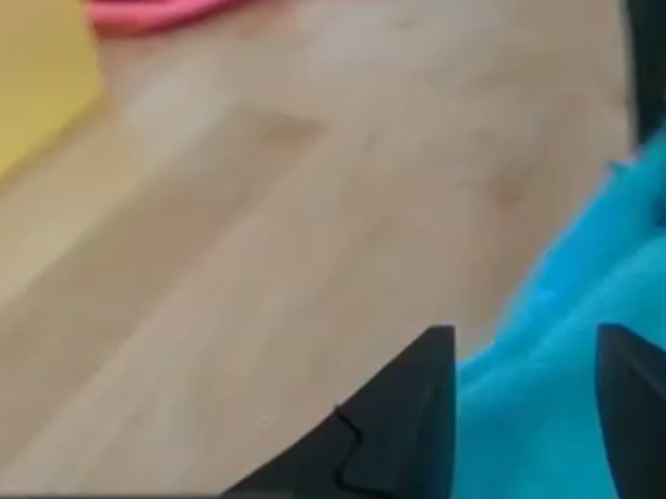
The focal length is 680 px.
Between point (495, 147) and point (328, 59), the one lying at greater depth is point (328, 59).
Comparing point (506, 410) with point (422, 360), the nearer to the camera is point (422, 360).
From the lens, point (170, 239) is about 25.8 centimetres away.
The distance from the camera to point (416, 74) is 31.8 centimetres.
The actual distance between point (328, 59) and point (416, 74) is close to 4.7 centimetres.
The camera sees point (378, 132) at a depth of 28.8 centimetres.
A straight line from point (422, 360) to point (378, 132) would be 20.8 centimetres long.
